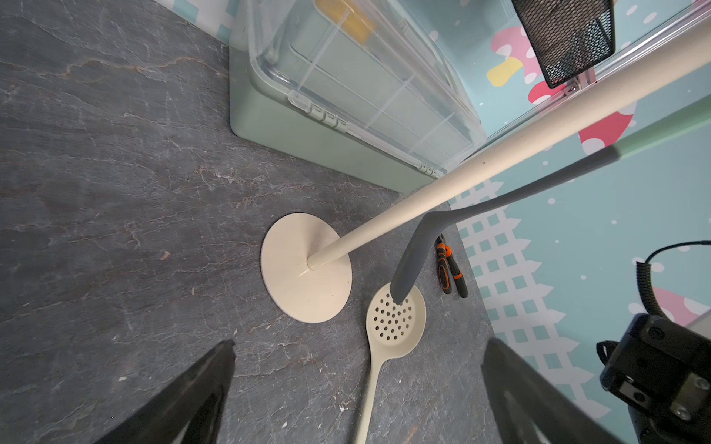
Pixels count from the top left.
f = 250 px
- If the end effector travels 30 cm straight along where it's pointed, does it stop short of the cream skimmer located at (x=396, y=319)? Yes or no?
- no
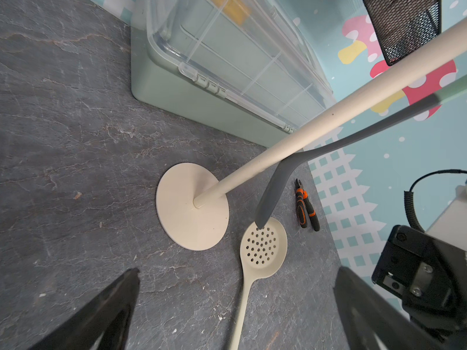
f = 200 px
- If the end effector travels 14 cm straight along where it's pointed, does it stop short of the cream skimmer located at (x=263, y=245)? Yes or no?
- yes
